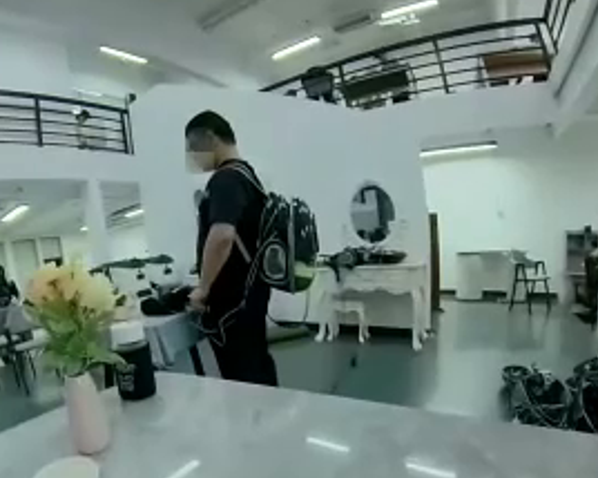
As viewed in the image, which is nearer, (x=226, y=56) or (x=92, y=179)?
(x=92, y=179)

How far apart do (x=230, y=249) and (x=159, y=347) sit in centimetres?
50.3

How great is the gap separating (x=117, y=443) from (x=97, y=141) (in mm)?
5273

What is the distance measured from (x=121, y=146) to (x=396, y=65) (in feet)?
13.76

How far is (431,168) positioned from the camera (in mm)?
5239

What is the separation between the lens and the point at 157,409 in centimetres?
51.8

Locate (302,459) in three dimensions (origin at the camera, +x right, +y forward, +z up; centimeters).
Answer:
(2.1, 39.0, -28.1)

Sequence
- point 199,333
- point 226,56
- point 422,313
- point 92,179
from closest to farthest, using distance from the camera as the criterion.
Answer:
1. point 199,333
2. point 422,313
3. point 92,179
4. point 226,56

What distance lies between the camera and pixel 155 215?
4.53 metres

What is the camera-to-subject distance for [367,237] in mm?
3538

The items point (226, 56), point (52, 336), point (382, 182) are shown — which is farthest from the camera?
point (226, 56)

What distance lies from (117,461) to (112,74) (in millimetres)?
6243

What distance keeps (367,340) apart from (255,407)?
2995 mm

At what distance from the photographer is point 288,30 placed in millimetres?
6332

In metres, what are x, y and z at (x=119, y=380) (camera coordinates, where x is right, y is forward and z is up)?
(-0.343, 0.552, -0.273)

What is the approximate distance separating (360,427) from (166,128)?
4.82 meters

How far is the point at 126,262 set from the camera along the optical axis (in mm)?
3622

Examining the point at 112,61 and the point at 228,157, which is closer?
the point at 228,157

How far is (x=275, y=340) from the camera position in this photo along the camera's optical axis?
3416 millimetres

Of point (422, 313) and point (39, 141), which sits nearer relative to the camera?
point (422, 313)

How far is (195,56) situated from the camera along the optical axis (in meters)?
6.12

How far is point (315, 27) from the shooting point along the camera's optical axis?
20.292ft

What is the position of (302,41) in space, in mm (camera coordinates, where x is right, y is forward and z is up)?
(234, 6274, 3617)
